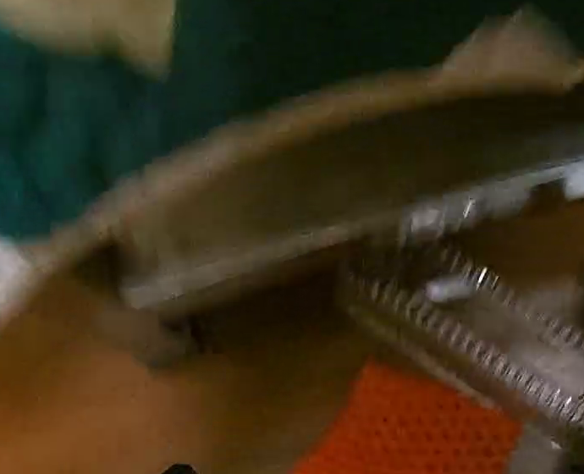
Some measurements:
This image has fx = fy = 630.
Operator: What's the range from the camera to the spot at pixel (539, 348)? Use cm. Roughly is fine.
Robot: ~27 centimeters
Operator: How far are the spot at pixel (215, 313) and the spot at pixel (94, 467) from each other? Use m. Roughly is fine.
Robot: ~0.11 meters
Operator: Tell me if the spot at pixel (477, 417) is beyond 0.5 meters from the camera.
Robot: no
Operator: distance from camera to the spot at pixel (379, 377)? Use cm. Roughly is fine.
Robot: ~31 centimeters
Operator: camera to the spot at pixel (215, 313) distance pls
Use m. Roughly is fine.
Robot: ~0.34 meters
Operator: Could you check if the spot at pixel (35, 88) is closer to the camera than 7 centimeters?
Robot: no
